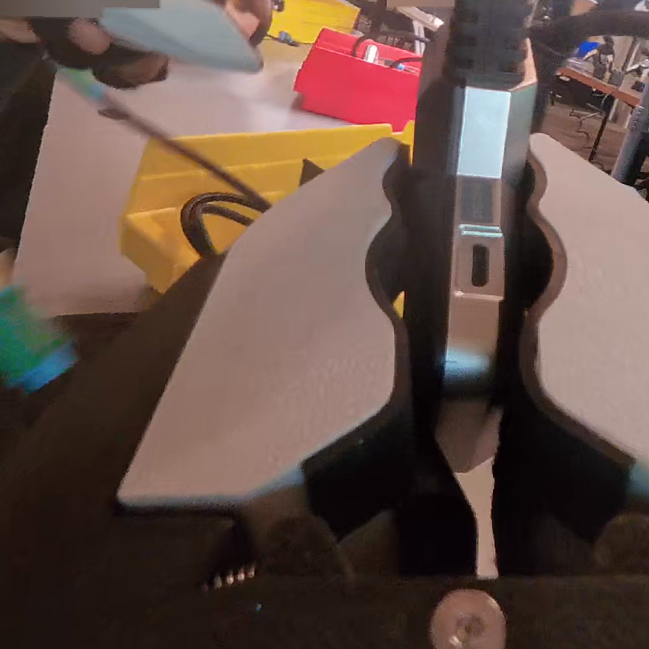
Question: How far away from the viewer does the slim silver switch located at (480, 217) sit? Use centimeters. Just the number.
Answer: 9.9

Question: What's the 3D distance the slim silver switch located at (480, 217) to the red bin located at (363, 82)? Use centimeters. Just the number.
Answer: 90.4

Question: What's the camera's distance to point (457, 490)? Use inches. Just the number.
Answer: 4.4

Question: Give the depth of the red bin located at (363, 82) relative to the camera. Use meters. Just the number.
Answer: 0.932

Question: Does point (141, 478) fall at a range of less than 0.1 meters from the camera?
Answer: yep

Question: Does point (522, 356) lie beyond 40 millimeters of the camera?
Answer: yep

